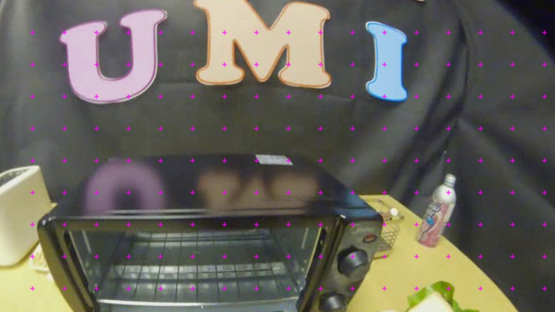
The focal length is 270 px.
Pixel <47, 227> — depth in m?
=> 0.157 m
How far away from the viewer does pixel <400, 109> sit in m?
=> 0.798 m
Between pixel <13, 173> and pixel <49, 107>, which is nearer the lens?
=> Pixel <13, 173>
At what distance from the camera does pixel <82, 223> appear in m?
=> 0.169 m
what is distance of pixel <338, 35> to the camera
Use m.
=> 0.655 m
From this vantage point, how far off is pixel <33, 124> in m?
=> 0.460 m
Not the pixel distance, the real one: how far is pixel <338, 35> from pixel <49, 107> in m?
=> 0.764 m
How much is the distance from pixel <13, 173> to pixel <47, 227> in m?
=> 0.417 m
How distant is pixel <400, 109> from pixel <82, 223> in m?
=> 0.879 m
